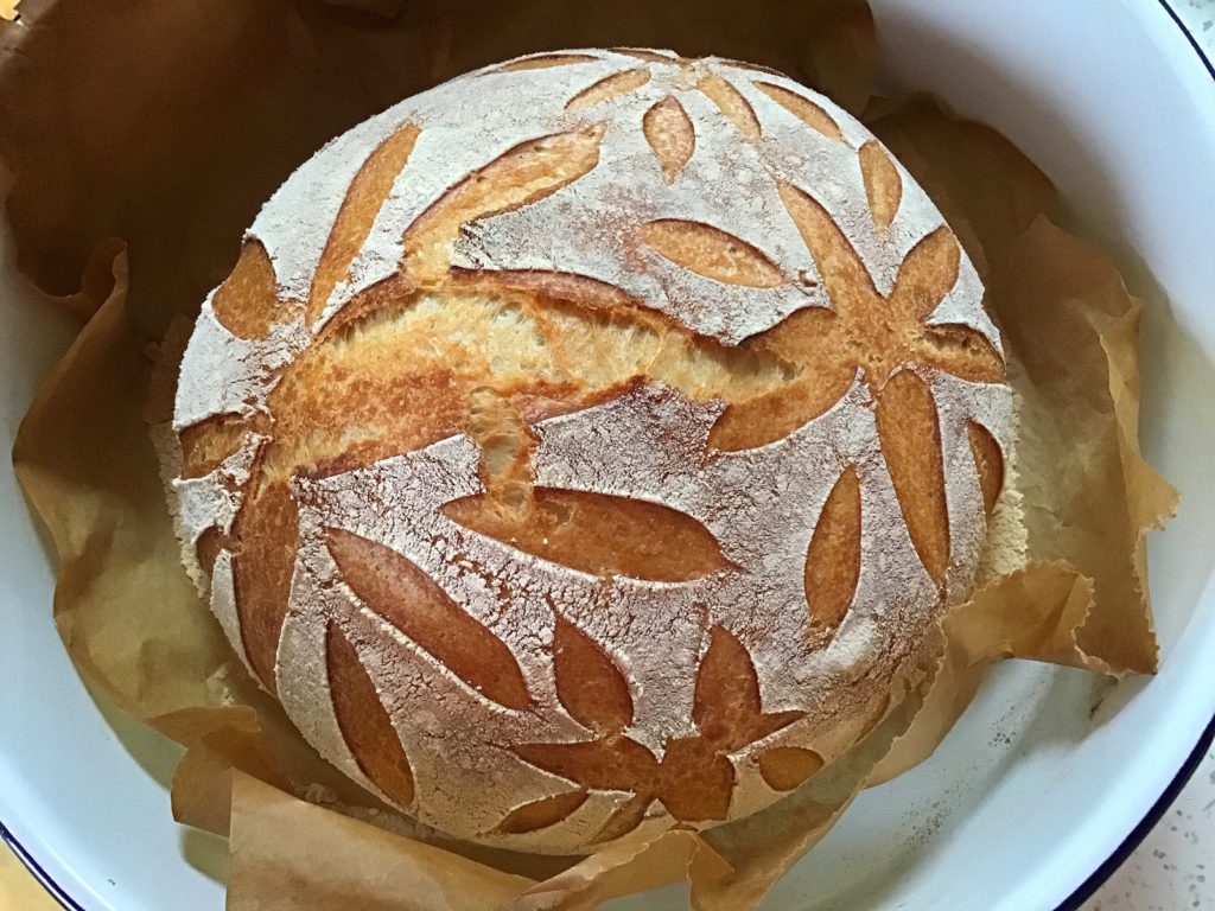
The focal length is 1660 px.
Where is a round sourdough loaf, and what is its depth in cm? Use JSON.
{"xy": [593, 444], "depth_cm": 42.4}
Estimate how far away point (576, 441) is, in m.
0.424
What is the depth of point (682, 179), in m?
0.444
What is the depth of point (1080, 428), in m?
0.506
